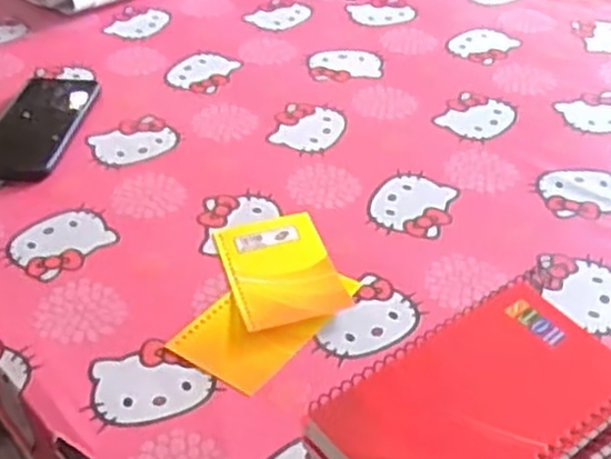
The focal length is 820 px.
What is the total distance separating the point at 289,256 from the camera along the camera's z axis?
65.5cm

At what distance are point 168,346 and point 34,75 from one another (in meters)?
0.448

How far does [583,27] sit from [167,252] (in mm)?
581

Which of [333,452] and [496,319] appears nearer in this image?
[333,452]

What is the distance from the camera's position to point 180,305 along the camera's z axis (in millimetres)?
620

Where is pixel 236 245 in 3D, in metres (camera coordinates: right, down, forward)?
(-0.055, 0.013, 0.670)

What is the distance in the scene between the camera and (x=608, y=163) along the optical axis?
2.430 feet

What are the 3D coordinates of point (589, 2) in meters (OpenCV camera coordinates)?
(0.356, -0.284, 1.011)

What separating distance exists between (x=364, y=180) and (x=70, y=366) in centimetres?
29.7

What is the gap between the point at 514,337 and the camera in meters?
0.373

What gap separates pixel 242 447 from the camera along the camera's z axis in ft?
1.687

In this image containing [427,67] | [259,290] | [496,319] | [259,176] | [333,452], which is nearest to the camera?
[333,452]

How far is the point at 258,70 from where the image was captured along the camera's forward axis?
2.955 feet

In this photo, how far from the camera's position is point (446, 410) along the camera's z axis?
345mm

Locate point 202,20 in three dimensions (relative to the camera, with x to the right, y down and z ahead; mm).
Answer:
(-121, -250, 1011)

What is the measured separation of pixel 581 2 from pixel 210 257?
0.624 metres

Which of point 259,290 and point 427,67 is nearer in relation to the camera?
point 259,290

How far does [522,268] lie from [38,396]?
1.198ft

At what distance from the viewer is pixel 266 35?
3.174ft

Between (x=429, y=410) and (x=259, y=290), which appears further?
(x=259, y=290)

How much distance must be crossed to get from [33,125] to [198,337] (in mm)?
339

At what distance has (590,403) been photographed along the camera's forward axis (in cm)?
33.9

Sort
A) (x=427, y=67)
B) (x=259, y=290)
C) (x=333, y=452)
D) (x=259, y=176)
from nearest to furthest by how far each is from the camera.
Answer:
1. (x=333, y=452)
2. (x=259, y=290)
3. (x=259, y=176)
4. (x=427, y=67)
